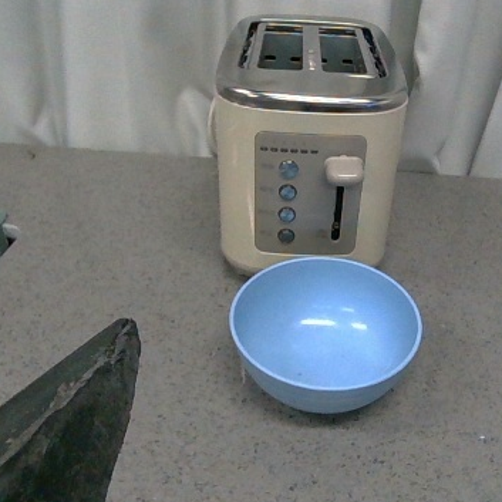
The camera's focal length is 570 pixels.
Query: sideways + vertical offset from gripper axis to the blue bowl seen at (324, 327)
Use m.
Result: 0.002 m to the left, 0.227 m down.
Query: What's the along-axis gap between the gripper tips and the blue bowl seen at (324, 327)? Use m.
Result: Approximately 0.287 m.
